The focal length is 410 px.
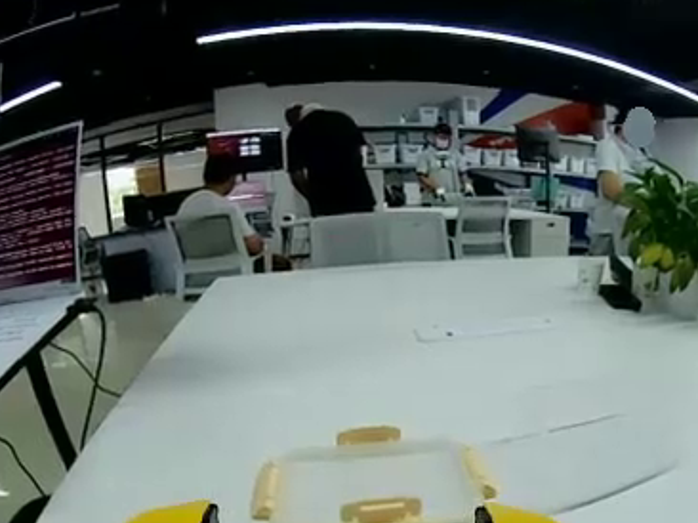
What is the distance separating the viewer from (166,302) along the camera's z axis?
3.99 metres

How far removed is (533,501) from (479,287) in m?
0.70

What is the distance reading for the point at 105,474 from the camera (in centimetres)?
31.4

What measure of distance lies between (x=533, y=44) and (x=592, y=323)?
4698 mm

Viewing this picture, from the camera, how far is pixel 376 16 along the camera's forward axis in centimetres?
382.4

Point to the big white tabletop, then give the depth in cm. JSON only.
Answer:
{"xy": [510, 365], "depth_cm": 52.2}

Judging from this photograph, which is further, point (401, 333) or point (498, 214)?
point (498, 214)

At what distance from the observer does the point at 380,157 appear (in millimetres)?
5793

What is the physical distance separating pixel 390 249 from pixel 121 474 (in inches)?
41.32

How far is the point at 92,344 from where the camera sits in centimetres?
283.2

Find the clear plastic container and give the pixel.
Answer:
[372, 487]

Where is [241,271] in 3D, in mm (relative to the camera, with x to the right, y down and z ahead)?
(-635, 53, 2328)

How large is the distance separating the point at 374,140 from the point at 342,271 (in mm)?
4983

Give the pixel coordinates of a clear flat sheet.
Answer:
(584,447)

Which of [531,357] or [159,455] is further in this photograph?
[531,357]

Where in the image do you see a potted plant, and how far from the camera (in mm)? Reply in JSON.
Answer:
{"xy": [683, 243], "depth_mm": 615}

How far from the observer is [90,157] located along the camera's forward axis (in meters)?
5.04

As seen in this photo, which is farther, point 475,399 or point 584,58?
point 584,58

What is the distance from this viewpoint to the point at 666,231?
64.9cm

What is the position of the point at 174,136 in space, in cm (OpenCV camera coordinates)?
(-259.4, -195.8, 549.8)

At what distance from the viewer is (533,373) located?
491mm
